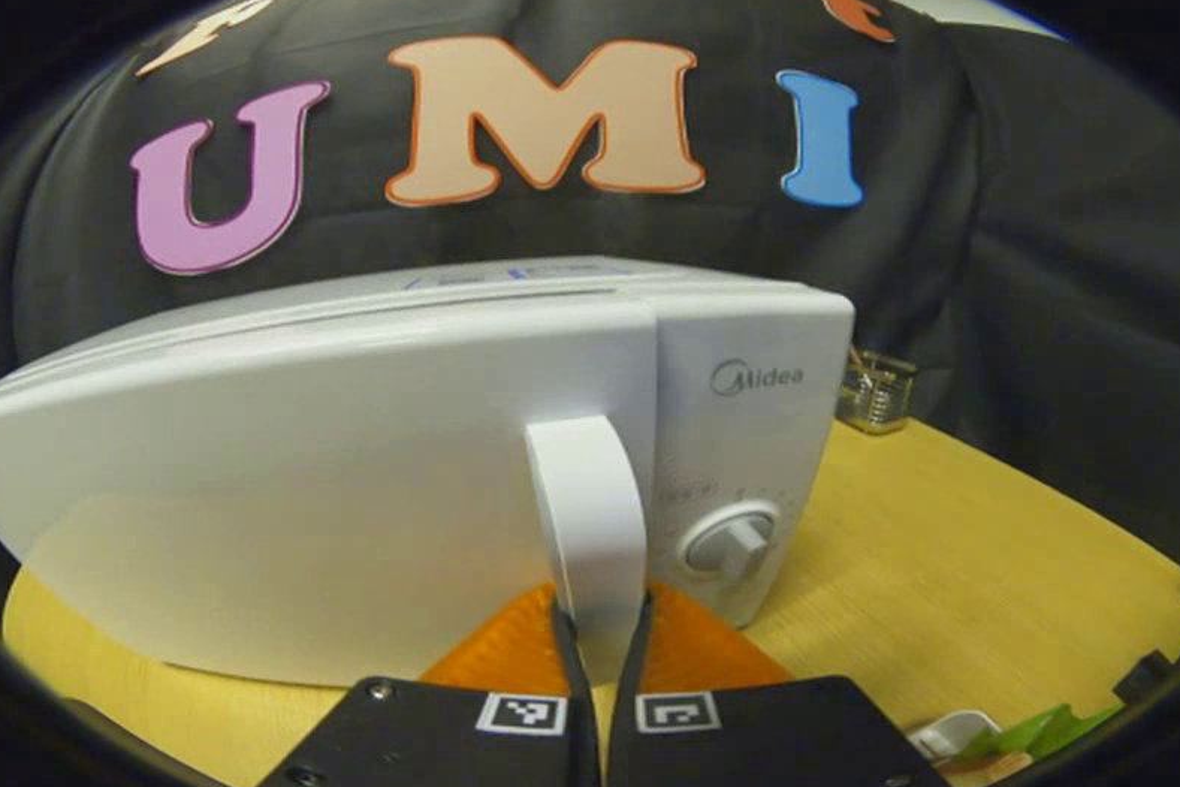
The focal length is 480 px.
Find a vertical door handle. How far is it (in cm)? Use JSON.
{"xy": [587, 510], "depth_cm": 10.7}
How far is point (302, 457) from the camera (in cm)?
10.9
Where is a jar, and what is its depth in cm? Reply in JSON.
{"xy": [872, 392], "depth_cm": 47.8}
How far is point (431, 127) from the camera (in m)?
0.390
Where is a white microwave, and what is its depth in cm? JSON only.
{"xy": [305, 463], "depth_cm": 11.0}
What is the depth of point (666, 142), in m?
0.467
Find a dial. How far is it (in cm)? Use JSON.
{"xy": [726, 543], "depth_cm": 16.8}
